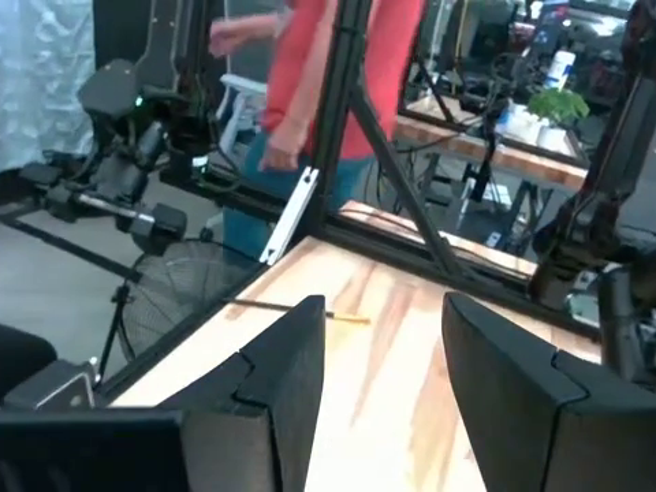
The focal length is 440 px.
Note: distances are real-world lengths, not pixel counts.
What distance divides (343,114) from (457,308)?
0.55m

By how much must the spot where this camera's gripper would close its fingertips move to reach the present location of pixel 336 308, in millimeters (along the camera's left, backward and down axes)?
(5, -436, 58)

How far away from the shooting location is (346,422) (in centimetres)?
39.6

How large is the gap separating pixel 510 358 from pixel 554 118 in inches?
74.93

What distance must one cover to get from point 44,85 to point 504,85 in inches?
79.96

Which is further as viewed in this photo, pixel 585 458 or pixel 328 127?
pixel 328 127

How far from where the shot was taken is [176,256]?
1176 millimetres

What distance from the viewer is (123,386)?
15.36 inches

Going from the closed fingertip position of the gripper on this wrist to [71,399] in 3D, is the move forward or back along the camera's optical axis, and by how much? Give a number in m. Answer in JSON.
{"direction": "forward", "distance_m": 0.217}

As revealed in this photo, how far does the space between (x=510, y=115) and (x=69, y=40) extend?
205.4 cm

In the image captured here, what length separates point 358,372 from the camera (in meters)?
0.45

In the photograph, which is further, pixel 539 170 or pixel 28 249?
pixel 28 249

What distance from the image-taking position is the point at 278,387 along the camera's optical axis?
6.5 centimetres

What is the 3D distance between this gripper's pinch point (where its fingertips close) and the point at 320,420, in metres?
0.32

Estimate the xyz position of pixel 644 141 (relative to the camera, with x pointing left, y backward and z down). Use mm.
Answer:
(-328, -440, -108)

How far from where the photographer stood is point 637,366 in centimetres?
38.7

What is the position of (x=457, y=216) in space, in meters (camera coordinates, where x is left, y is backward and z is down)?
(-0.763, -2.587, -0.173)

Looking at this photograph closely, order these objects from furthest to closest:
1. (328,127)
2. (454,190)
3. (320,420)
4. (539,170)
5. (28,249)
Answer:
(454,190)
(28,249)
(539,170)
(328,127)
(320,420)

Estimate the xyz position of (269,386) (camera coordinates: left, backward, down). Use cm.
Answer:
(0.8, -6.5, 2.0)

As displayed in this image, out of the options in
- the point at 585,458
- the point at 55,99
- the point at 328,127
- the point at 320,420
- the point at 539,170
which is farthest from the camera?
the point at 55,99

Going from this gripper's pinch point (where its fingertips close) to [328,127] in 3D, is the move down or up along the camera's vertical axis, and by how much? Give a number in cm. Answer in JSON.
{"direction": "up", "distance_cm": 18.2}

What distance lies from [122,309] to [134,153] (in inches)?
33.12

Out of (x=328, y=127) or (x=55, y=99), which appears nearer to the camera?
(x=328, y=127)

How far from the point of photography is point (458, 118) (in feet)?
5.59

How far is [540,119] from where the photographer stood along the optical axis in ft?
5.56

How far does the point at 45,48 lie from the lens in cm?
207.7

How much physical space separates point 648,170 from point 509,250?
200.0 cm
